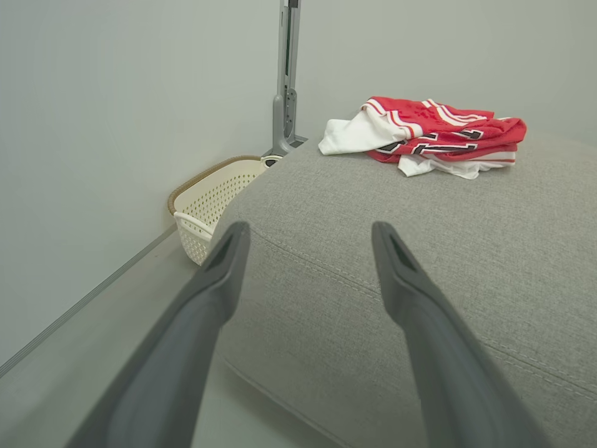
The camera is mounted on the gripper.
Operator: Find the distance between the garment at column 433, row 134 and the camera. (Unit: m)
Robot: Looks like 0.33 metres.
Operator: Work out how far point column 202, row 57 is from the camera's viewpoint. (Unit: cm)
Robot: Roughly 58 centimetres.
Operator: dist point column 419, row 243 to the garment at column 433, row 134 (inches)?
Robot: Somewhere around 5 inches.
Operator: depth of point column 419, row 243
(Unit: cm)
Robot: Its depth is about 27 centimetres.
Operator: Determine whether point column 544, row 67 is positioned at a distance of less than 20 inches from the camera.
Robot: no
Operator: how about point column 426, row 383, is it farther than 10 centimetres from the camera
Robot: no
